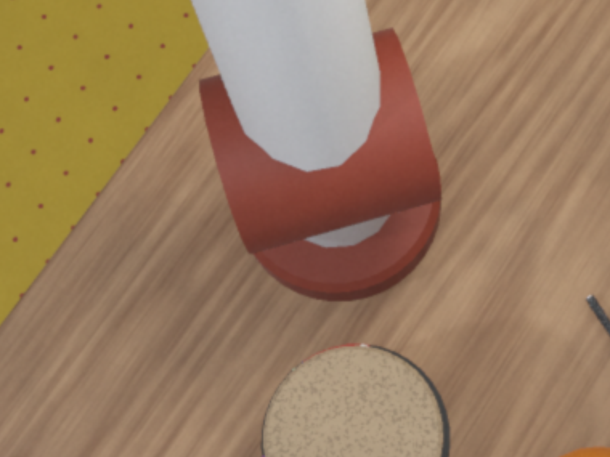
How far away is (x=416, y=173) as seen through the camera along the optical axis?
54.5 centimetres

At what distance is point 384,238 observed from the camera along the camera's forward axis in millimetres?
646

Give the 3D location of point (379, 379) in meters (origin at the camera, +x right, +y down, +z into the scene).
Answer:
(0.033, 0.068, 0.565)

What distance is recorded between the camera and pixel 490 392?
65.6 cm

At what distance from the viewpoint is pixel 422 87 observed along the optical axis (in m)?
0.70

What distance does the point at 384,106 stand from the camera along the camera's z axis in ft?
1.75

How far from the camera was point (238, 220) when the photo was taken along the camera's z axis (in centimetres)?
54.6

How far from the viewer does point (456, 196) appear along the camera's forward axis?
0.68m

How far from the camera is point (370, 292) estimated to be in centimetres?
66.0

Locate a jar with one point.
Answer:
(357, 440)
